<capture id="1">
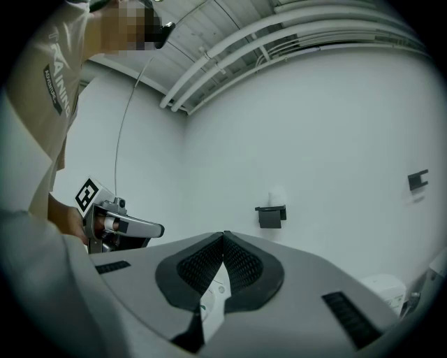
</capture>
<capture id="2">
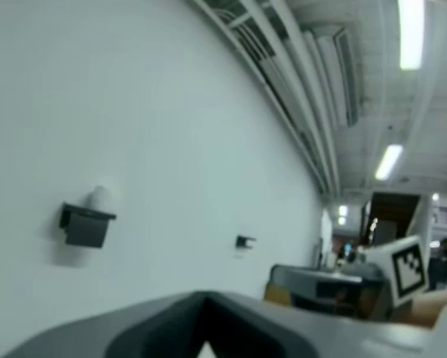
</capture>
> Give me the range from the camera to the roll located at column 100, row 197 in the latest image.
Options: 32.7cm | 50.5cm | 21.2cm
50.5cm
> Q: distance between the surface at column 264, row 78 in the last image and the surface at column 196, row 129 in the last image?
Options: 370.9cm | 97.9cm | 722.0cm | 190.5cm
97.9cm
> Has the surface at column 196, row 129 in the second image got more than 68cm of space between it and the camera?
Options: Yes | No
Yes
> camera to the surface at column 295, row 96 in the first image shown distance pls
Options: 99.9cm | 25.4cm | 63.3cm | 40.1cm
63.3cm
